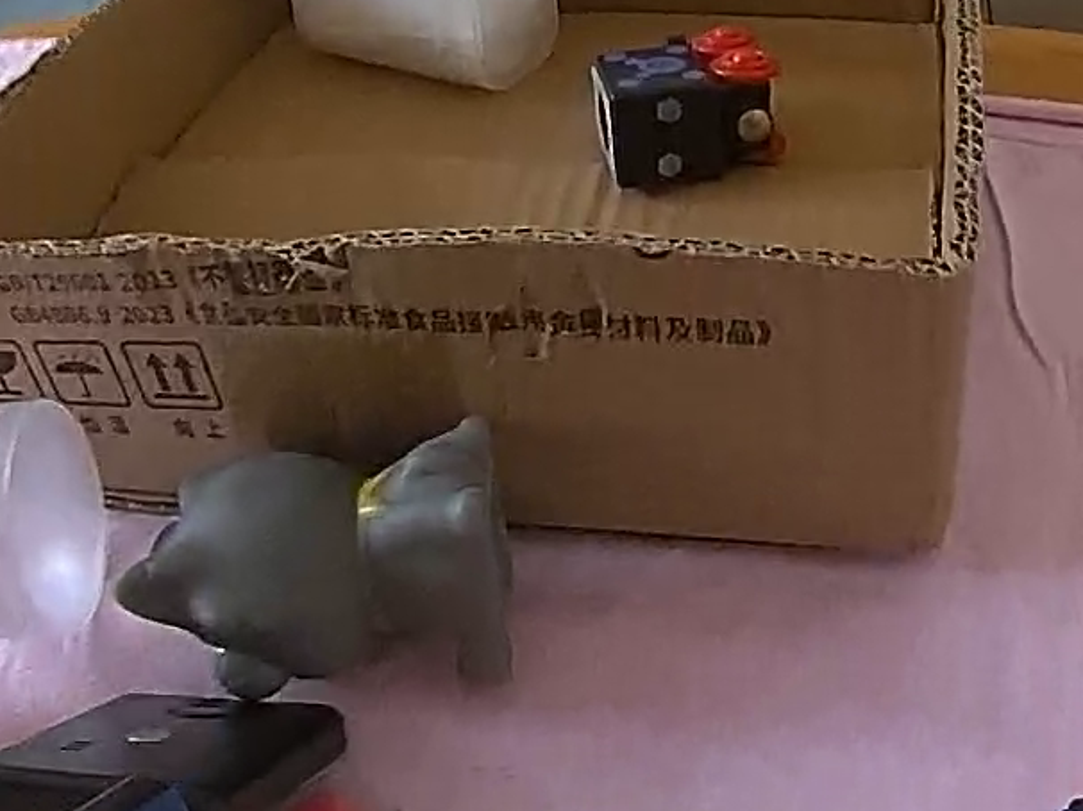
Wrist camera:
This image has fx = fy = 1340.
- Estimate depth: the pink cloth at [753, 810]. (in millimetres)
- The camera is 240 mm from the pink cloth at [753, 810].
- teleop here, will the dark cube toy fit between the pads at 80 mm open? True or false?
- true
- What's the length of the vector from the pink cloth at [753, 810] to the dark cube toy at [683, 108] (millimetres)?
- It comes to 186 mm.
